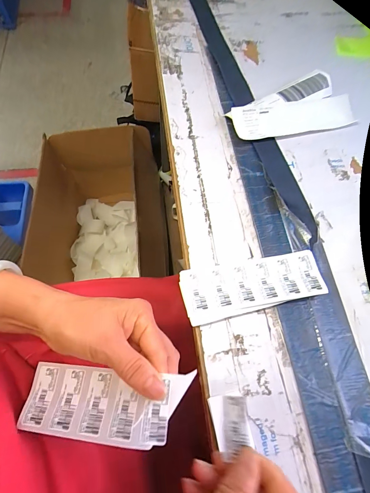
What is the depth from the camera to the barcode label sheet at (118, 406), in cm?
22.5
